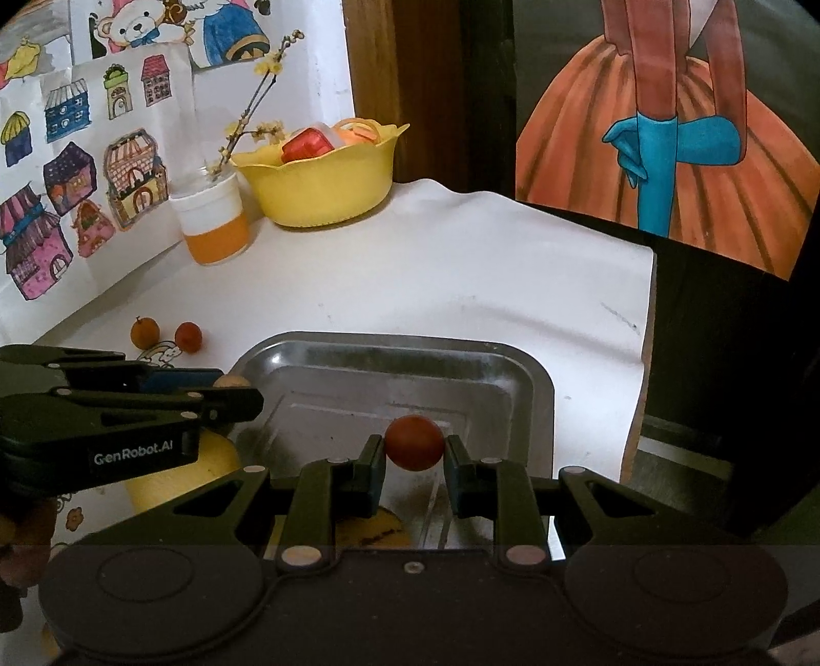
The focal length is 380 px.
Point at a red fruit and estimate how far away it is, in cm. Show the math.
Position in the image: (414, 440)
Endpoints: (414, 415), (414, 471)
Apparent size = 471 − 415 = 56 px
Real size ≈ 2.2 cm
Distance from the camera = focal length × real size ÷ apparent size = 380 × 2.2 ÷ 56 = 14.9 cm
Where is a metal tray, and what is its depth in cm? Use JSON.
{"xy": [331, 389], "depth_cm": 23.6}
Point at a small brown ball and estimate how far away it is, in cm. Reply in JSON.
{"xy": [146, 329], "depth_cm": 28.1}
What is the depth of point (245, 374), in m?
0.244
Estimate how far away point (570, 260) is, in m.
0.344
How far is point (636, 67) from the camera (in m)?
0.406
